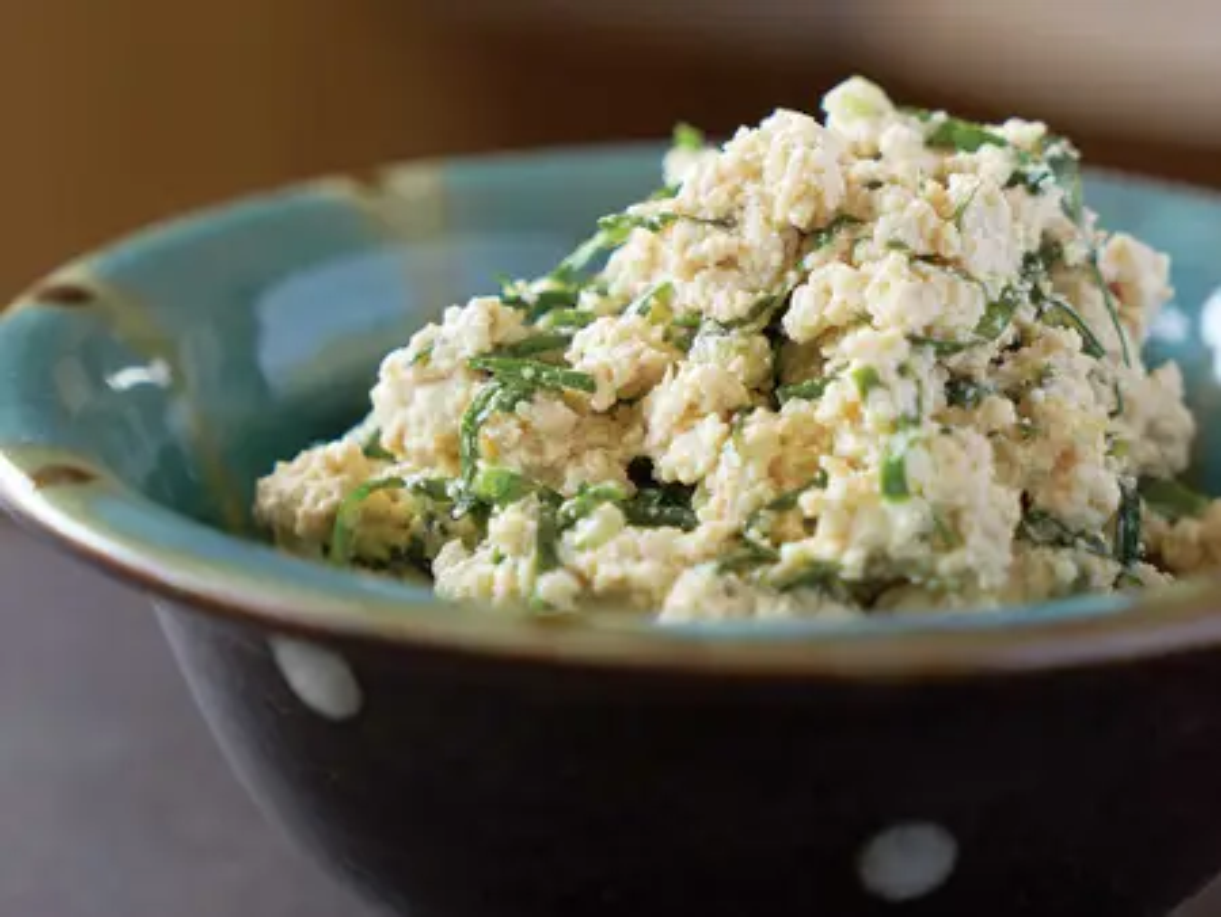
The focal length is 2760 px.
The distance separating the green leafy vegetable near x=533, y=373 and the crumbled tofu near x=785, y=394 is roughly 2.9 cm.
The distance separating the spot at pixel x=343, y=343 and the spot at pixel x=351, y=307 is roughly 0.7 cm.
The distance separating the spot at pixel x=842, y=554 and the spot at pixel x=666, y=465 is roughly 2.7 cm.
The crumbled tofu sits 28.9 cm from the camera.
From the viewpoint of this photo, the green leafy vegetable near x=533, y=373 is 29.9 cm away.
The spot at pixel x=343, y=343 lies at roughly 36.3 cm from the camera.
